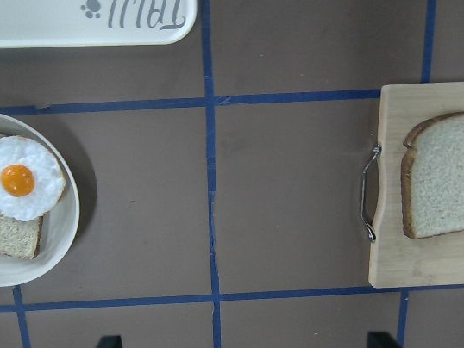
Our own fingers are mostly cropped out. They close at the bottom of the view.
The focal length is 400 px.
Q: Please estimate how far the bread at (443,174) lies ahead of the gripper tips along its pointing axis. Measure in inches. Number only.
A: 11.2
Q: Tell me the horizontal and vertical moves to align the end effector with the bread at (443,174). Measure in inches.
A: 9.4 right / 2.1 up
